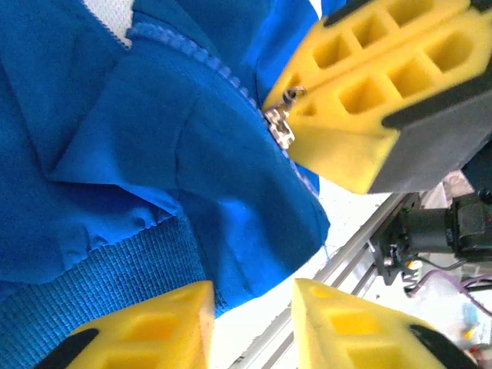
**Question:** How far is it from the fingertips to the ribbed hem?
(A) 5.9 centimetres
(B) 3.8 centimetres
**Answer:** A

